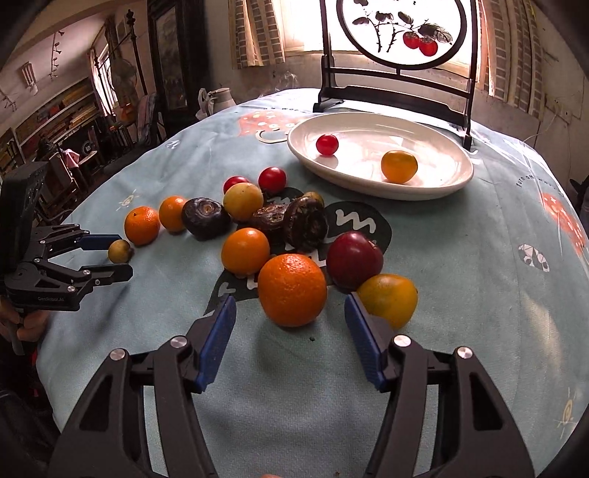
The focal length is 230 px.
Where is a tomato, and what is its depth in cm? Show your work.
Pixel: (327, 144)
Opposite edges: (319, 136), (335, 152)
Size in the image = sqrt((335 - 319)**2 + (152 - 136)**2) = 23 px
Actual size ~ 2.9 cm
Depth = focal length * actual size / size in the image = 230 * 2.9 / 23 = 29.0 cm
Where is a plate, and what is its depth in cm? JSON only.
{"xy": [423, 191], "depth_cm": 17.5}
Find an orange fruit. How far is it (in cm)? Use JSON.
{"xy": [398, 166], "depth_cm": 21.2}
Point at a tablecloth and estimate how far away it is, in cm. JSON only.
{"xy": [479, 257], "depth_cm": 15.3}
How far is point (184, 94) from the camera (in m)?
1.247
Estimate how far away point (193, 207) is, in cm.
19.7
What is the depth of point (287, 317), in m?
0.124
